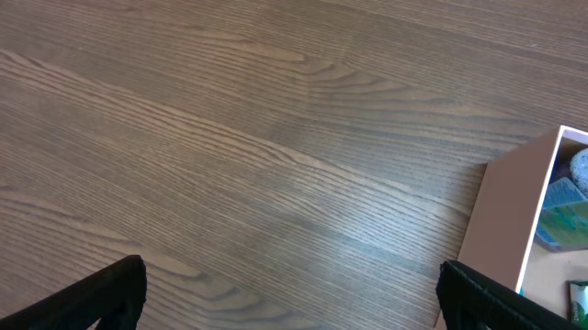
* **fingertips → the container located at (505, 220):** 230 mm
